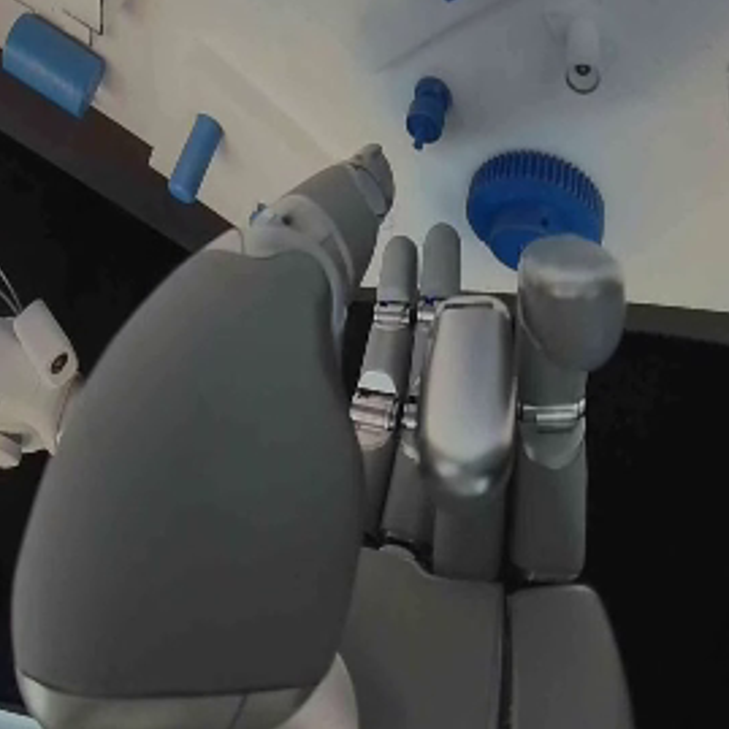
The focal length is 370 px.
Q1. When you look at this photo, can you tell me which of the two, the spot at 510,107 or the spot at 77,90, is positioned farther away from the camera that took it?
A1. The spot at 77,90.

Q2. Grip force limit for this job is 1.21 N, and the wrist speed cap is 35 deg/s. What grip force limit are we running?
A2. The grip force limit is 1.21 N.

Q3. Determine whether the spot at 134,50 or the spot at 44,223 is closer to the camera.
A3. The spot at 134,50.

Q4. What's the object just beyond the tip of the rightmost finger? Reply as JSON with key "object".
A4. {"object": "blue gear"}

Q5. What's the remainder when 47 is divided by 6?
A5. 5

Q6. How far away from the viewer does the spot at 594,220 sit?
A6. ~12.4 centimetres.

Q7. Is the blue gear near 532,201 further back in the scene than the spot at 172,74?
A7. No.

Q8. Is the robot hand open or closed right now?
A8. Open, two fingers partly curled

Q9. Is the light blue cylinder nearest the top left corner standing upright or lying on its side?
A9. lying on its side

